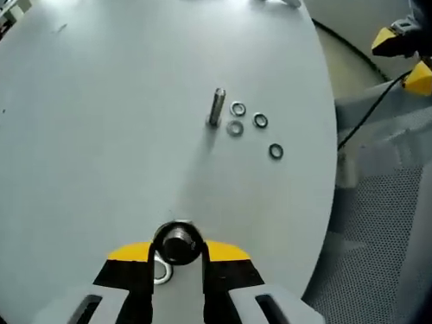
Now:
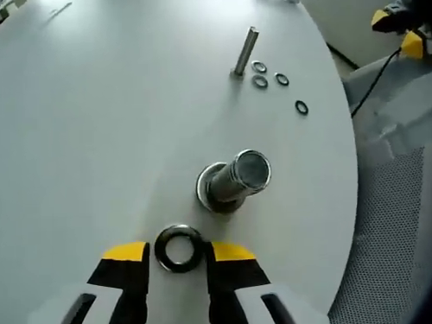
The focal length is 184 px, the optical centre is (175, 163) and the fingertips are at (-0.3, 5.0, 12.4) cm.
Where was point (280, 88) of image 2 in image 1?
[256, 132]
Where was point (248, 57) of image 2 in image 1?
[220, 110]
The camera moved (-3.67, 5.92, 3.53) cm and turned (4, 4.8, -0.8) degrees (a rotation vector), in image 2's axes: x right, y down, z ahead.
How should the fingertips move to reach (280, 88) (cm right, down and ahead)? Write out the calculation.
Match in image 1: (256, 132)
Lens distortion: too large to triangulate
Depth by eye ≈ 16.2 cm
Right of the camera ≈ 11.2 cm
Down from the camera ≈ -8.0 cm
Offset = (right, down, depth) − fingertips = (11.2, -8.0, 16.2) − (-0.3, 5.0, 12.4) = (11.5, -13.0, 3.8) cm
Between the fingers? no
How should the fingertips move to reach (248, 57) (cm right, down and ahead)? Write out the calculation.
Match in image 1: (220, 110)
Lens distortion: too large to triangulate
Depth by eye ≈ 13.5 cm
Right of the camera ≈ 6.5 cm
Down from the camera ≈ -9.4 cm
Offset = (right, down, depth) − fingertips = (6.5, -9.4, 13.5) − (-0.3, 5.0, 12.4) = (6.8, -14.4, 1.1) cm
Between the fingers? no
